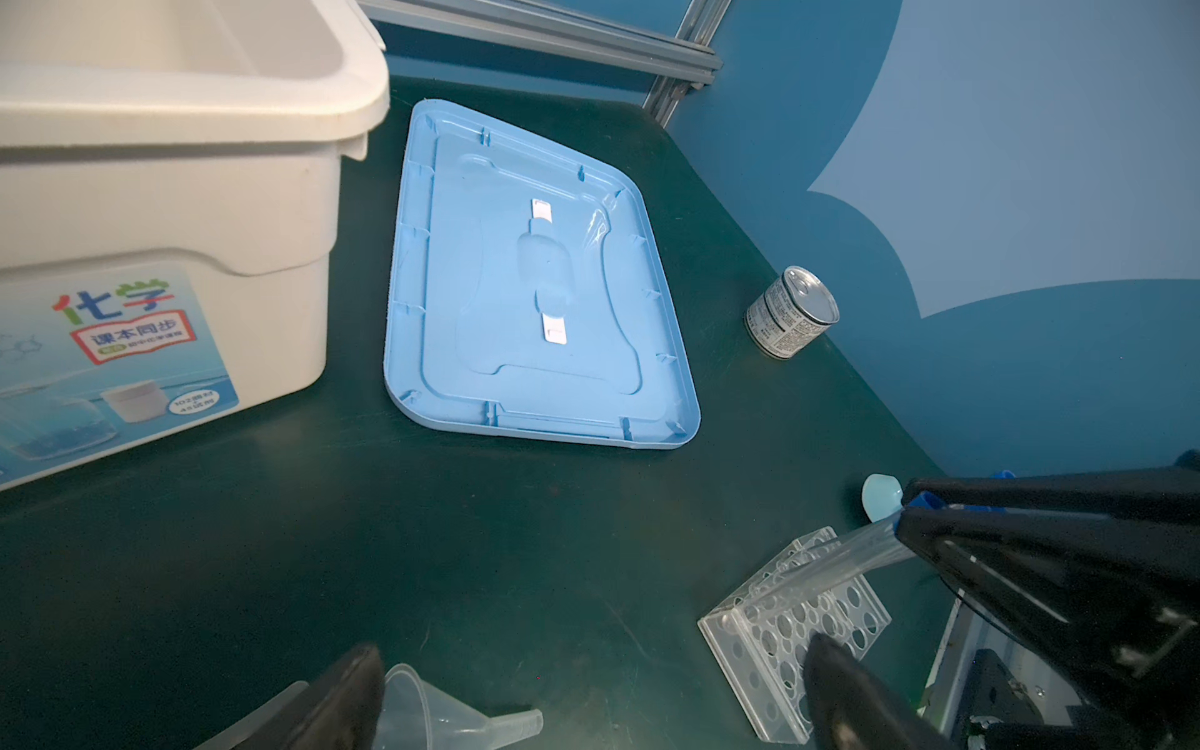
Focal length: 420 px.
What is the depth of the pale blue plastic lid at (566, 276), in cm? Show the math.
Physical span ≈ 25.1 cm
Opposite edges: (393, 261), (667, 285)
Span in pixels = √((667 − 393)² + (285 − 261)²) = 275 px
Depth = focal length × physical span ÷ span in pixels = 420 × 25.1 ÷ 275 = 38.3 cm
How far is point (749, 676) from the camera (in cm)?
26.2
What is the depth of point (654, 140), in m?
0.600
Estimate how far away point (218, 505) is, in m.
0.204
